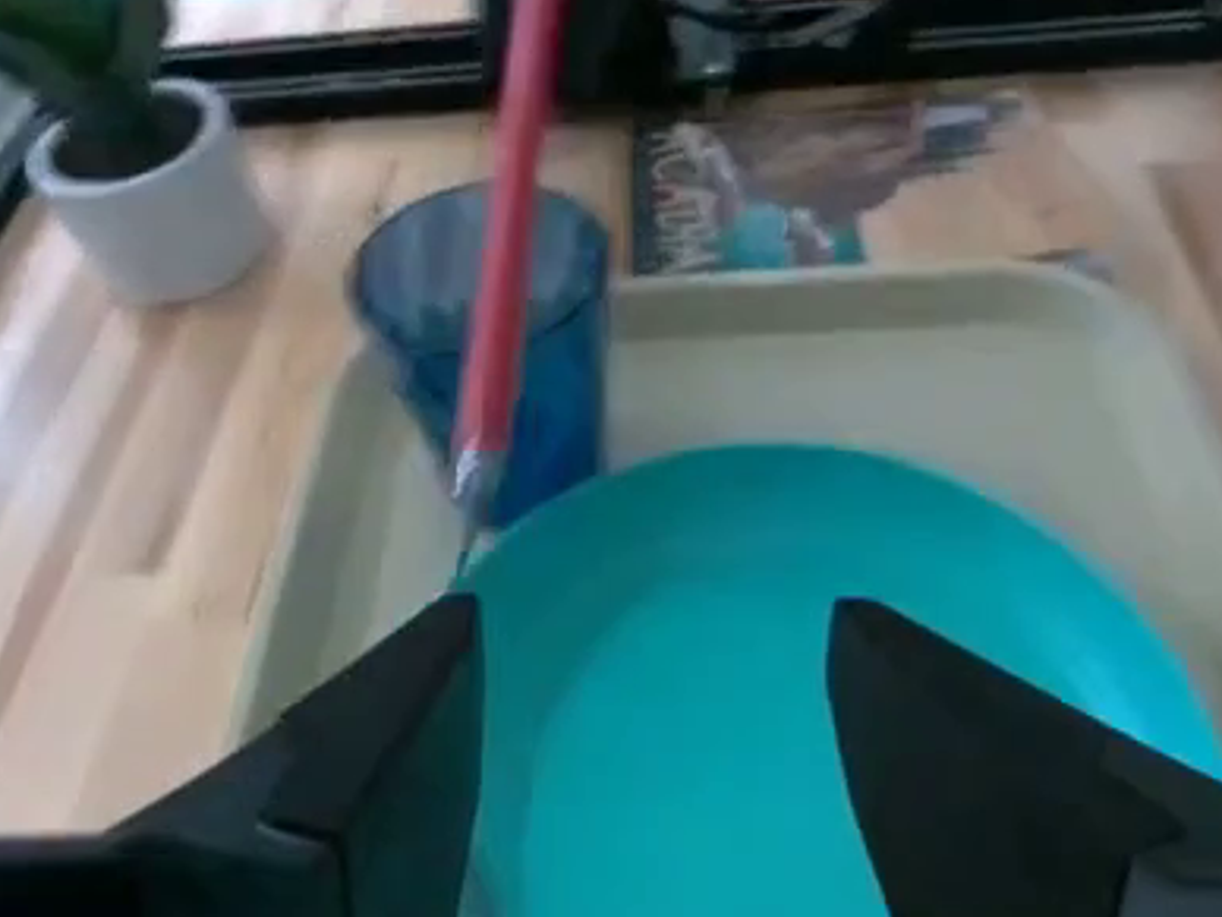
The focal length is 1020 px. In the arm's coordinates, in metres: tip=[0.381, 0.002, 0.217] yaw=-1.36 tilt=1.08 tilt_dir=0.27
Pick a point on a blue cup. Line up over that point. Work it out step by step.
Blue cup: pixel (426, 247)
Spot straight below the gripper: below the picture
Gap right in the picture ≈ -0.084 m
Gap up in the picture ≈ 0.246 m
Picture right, in the arm's axes = (cos(yaw), sin(yaw)) = (cos(-1.36), sin(-1.36)) = (0.209, -0.978)
Picture up, in the arm's axes = (-sin(yaw), cos(yaw)) = (0.978, 0.209)
Move = gap right × picture right + gap up × picture up = -0.084 × (0.209, -0.978) + 0.246 × (0.978, 0.209) = (0.223, 0.134) m
Goal = tip + move = (0.381, 0.002) + (0.223, 0.134) = (0.604, 0.136) m
Distance to move = √(0.223² + 0.134²) = 0.260 m
Lined up already (within 0.02 m)? 0.260 ≥ 0.02, so no
